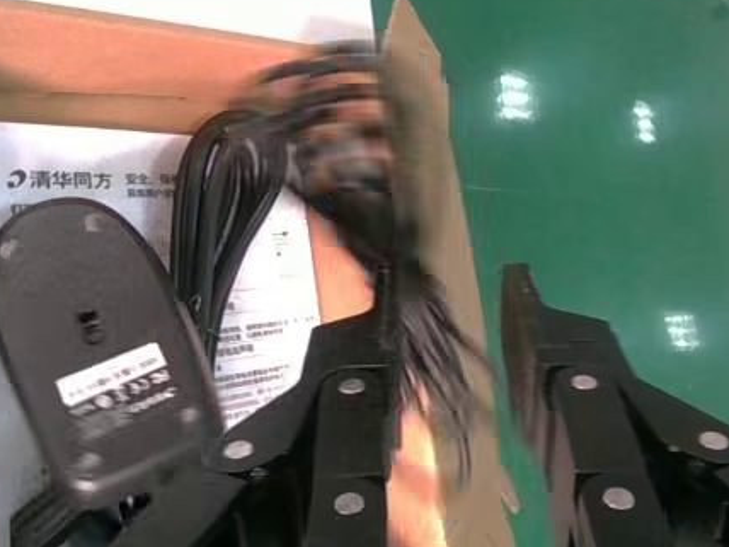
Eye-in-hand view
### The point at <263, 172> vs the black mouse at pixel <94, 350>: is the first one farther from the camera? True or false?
true

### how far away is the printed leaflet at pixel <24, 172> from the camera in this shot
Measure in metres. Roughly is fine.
It's about 0.28 m away.

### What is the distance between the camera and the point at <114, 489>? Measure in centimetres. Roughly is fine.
Looks like 25 cm.

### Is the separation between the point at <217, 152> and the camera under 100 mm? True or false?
false

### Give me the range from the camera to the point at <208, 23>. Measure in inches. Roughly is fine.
The point at <208, 23> sits about 14 in away.

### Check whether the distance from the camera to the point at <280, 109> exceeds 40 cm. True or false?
false

